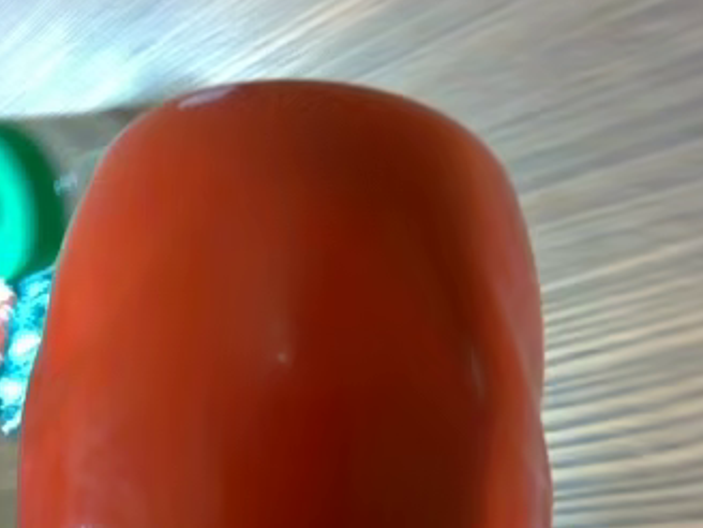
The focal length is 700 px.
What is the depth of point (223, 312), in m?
0.065
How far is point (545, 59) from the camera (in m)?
0.242
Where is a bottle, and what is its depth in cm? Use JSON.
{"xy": [288, 479], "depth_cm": 6.1}
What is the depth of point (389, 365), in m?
0.063
